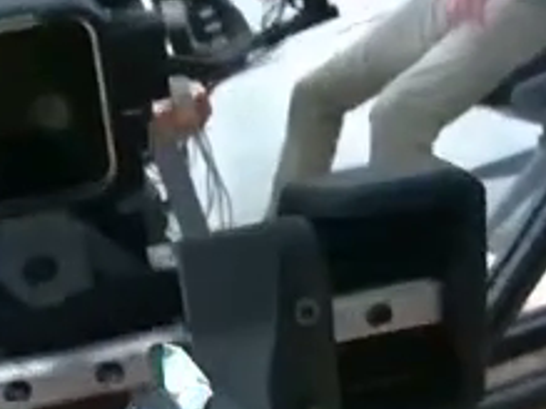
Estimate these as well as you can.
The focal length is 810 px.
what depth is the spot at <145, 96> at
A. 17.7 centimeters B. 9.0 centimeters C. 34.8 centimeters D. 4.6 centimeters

A. 17.7 centimeters

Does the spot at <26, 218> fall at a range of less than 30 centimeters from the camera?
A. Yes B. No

A. Yes

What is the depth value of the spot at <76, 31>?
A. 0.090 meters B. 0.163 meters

B. 0.163 meters

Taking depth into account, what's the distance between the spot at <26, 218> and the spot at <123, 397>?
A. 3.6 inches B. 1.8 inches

B. 1.8 inches

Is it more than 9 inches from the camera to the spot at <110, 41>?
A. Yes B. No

B. No

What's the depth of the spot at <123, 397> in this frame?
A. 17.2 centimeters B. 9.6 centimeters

A. 17.2 centimeters

